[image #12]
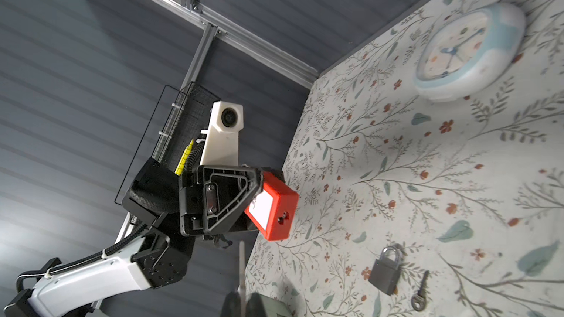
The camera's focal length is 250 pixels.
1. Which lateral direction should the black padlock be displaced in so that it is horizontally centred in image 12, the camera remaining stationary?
left
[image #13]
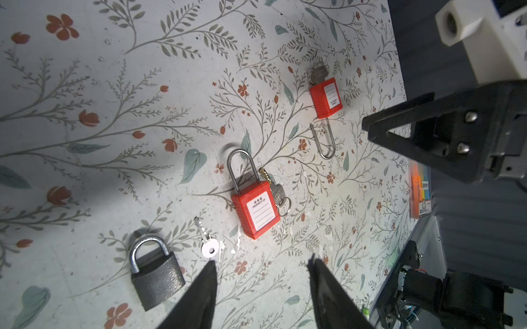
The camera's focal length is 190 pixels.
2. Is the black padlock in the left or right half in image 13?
left
